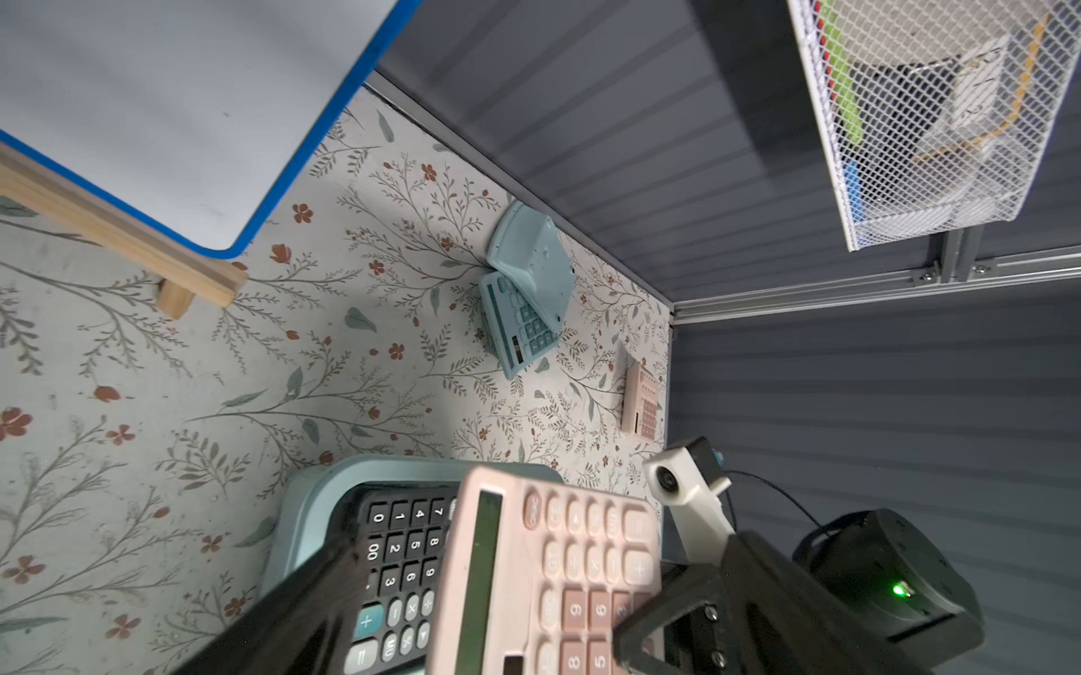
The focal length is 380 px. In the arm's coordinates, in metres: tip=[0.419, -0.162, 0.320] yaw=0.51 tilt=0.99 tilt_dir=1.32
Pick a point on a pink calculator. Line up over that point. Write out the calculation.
Pink calculator: pixel (553, 556)
Where the gripper would land: (325, 476)
Gap right in the image ≈ 0.079 m
Gap up in the image ≈ -0.035 m
Image right, in the arm's axes = (cos(yaw), sin(yaw)) = (cos(0.51), sin(0.51)) = (0.873, 0.488)
Image up, in the arm's axes = (-sin(yaw), cos(yaw)) = (-0.488, 0.873)
Move = gap right × image right + gap up × image up = 0.079 × (0.873, 0.488) + (-0.035) × (-0.488, 0.873) = (0.086, 0.008) m
New position = tip + move = (0.419, -0.162) + (0.086, 0.008) = (0.505, -0.154) m
Length of the move = √(0.086² + 0.008²) = 0.086 m
Lined up before the move (within 0.02 m)? 0.086 ≥ 0.02, so no
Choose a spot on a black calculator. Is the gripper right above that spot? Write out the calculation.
Black calculator: pixel (396, 516)
Where the gripper would land: (325, 476)
Gap right in the image ≈ 0.067 m
Gap up in the image ≈ -0.040 m
Image right, in the arm's axes = (cos(yaw), sin(yaw)) = (cos(0.51), sin(0.51)) = (0.873, 0.488)
Image up, in the arm's axes = (-sin(yaw), cos(yaw)) = (-0.488, 0.873)
Move = gap right × image right + gap up × image up = 0.067 × (0.873, 0.488) + (-0.040) × (-0.488, 0.873) = (0.078, -0.002) m
New position = tip + move = (0.419, -0.162) + (0.078, -0.002) = (0.497, -0.164) m
Length of the move = √(0.078² + (-0.002)²) = 0.078 m
Lined up (within 0.02 m)? 0.078 ≥ 0.02, so no
